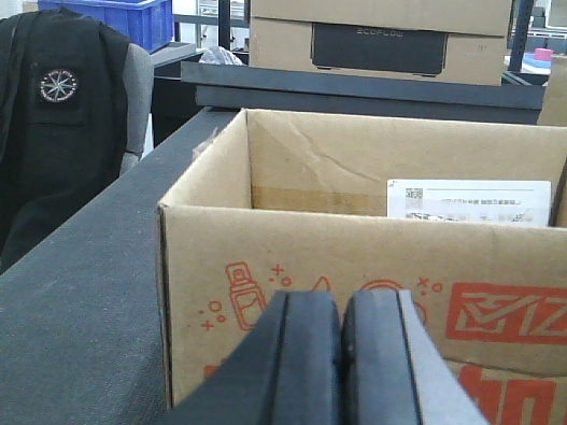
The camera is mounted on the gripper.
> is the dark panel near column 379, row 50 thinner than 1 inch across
nope
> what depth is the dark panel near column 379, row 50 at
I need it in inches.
about 38.3 inches
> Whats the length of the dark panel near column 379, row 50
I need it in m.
about 0.248 metres
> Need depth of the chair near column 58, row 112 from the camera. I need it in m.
about 1.046 metres
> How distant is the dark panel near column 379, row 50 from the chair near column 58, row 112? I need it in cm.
about 63.6 centimetres
